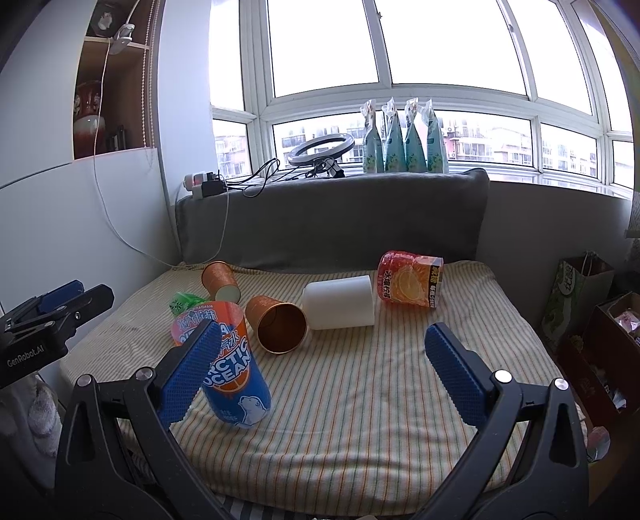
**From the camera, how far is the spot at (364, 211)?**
52 centimeters

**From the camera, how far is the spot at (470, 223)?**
46 centimeters

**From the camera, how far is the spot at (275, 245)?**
58 centimeters

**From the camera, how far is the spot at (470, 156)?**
106 centimeters

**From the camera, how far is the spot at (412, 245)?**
51 centimeters

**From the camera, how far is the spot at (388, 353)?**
28 centimeters

